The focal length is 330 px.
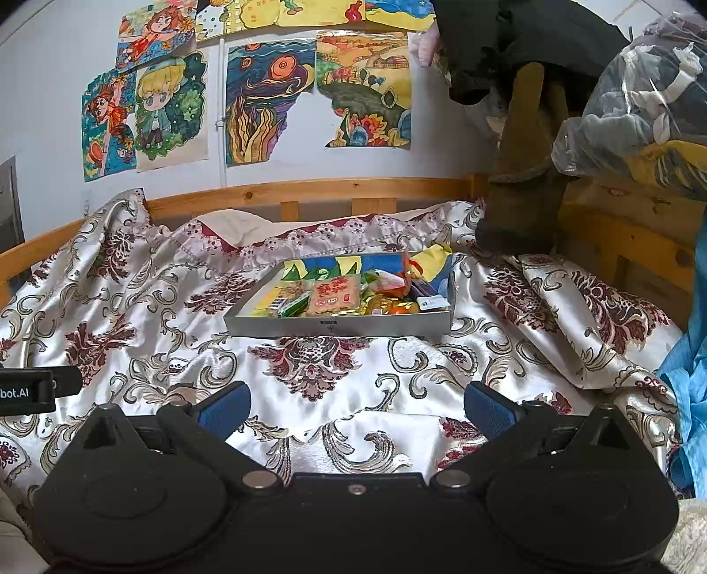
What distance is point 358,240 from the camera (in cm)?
78.3

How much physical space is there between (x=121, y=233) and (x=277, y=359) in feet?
1.85

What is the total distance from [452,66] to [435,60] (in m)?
0.20

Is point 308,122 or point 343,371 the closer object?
point 343,371

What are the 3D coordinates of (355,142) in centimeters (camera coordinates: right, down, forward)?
(-0.6, -46.0, 85.9)

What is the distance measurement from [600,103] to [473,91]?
0.919 ft

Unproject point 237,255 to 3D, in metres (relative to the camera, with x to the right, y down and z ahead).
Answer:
(-0.304, -0.124, 0.795)

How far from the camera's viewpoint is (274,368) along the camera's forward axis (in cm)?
42.5

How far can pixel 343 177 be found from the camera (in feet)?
2.94

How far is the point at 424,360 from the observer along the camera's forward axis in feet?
1.34

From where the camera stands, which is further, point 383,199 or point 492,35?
point 383,199

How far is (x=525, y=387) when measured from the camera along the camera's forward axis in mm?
357

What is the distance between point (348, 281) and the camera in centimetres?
53.8

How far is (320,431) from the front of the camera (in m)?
0.29

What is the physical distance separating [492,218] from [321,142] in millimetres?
565

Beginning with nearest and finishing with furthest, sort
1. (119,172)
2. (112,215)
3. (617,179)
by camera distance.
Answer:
1. (617,179)
2. (112,215)
3. (119,172)

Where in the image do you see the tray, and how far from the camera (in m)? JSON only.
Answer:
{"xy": [340, 326], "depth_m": 0.467}

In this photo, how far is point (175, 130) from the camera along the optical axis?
790mm

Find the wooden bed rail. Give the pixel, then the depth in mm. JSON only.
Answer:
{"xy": [309, 189], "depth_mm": 847}
